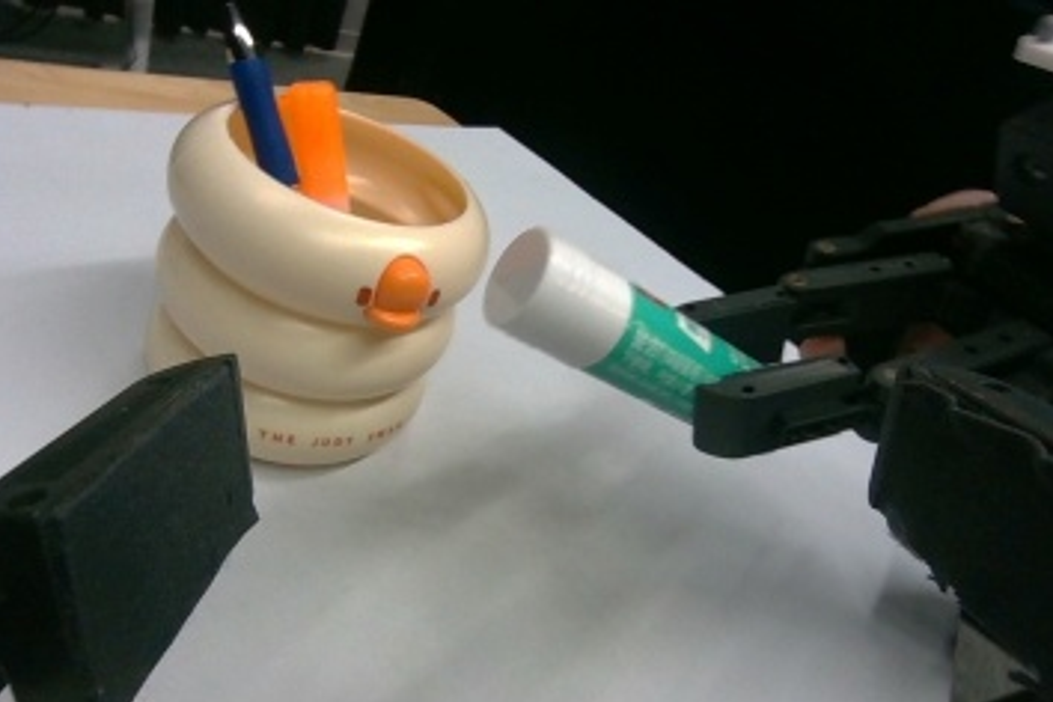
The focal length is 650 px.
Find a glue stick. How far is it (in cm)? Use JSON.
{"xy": [563, 304], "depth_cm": 14.1}
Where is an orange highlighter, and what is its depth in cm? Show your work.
Position in the image: (307, 99)
Edges: (294, 150), (344, 142)
Span in the image = √((344 - 294)² + (150 - 142)²) = 51 px
Actual span ≈ 1.6 cm
Depth = focal length · actual span / span in the image = 650 · 1.6 / 51 = 20.4 cm
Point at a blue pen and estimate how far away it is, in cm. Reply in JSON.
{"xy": [251, 78], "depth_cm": 19.4}
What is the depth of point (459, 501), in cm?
25.0
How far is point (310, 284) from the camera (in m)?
0.175
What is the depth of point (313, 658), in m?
0.182
